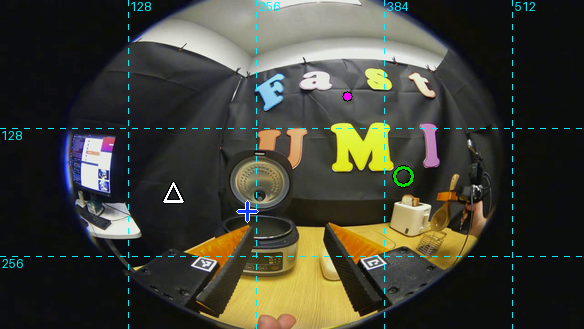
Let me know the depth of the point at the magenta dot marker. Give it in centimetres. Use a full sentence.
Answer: From the look of it, the point at the magenta dot marker is 72.8 cm from the camera.
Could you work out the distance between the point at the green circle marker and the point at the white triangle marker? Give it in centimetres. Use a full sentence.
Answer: As the crow flies, the point at the green circle marker to the point at the white triangle marker is 129.4 cm.
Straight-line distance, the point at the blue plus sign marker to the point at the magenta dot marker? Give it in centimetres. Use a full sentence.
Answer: The distance from the point at the blue plus sign marker to the point at the magenta dot marker is 85.5 cm.
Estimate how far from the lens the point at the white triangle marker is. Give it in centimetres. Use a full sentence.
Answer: Seen from the camera, the point at the white triangle marker lies at a depth of 64.1 cm.
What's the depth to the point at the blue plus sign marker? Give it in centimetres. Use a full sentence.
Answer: Relative to the camera, the point at the blue plus sign marker sits at a depth of 45.0 cm.
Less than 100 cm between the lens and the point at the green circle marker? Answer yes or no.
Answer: yes
